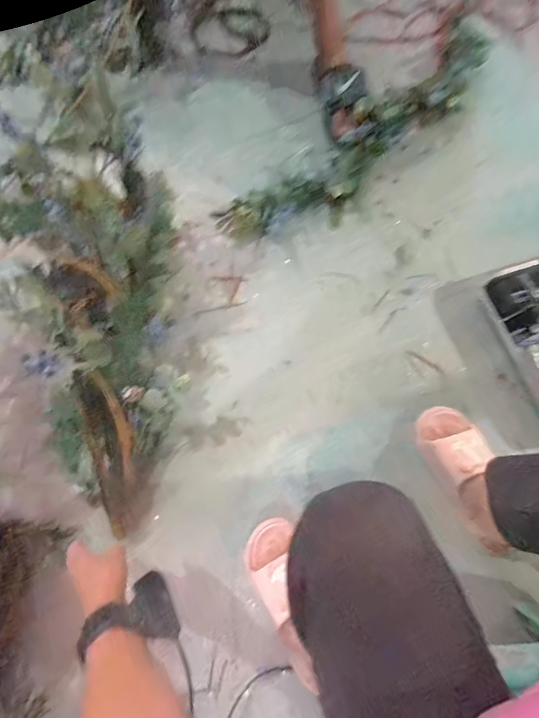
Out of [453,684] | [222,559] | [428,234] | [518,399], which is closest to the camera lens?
[453,684]

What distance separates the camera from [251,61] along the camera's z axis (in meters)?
0.902

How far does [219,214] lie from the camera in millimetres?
734

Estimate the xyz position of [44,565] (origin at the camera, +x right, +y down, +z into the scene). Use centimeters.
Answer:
(-36.6, 33.5, 60.3)

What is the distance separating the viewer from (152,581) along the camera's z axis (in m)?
0.412

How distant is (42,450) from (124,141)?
53.8cm

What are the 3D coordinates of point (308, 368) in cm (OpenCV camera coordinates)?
(7.5, 1.8, 71.3)

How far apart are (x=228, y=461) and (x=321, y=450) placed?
0.172 m

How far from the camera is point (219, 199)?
32.39 inches

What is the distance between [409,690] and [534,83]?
55.45 inches

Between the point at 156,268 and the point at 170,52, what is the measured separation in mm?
629

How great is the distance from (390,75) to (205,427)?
3.402ft

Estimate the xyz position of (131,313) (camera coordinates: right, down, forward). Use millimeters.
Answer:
(-237, -79, 637)

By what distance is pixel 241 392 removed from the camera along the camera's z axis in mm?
678

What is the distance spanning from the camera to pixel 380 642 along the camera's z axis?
0.291 meters

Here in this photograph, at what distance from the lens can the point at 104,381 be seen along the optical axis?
1.877 ft

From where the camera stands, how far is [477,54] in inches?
37.76

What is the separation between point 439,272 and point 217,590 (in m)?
0.720

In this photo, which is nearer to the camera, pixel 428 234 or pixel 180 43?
pixel 428 234

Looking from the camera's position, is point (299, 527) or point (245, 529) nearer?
point (299, 527)

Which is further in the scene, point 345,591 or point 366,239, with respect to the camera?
point 366,239

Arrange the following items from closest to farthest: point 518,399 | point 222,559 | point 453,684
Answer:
point 453,684 < point 222,559 < point 518,399

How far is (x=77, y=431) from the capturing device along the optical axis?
58.6cm
